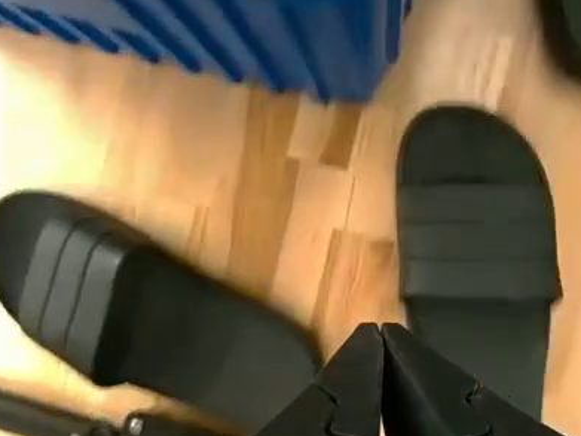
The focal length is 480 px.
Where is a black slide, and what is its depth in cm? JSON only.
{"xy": [476, 203], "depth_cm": 29.3}
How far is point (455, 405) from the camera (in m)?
0.068
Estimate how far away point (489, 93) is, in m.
0.319
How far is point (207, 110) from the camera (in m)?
0.341
